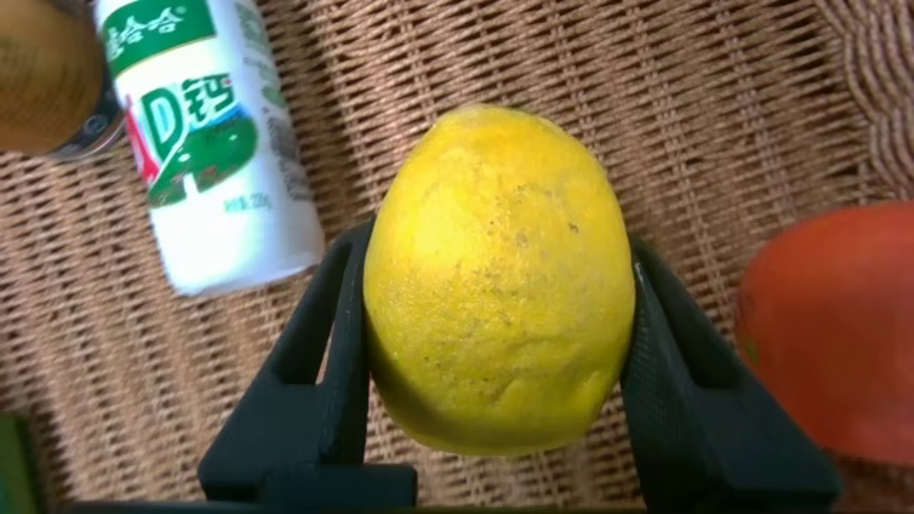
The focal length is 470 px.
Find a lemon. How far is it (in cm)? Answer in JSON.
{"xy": [500, 280], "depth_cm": 8.5}
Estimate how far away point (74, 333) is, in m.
0.191
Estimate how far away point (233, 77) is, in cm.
14.2
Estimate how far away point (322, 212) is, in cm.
18.2
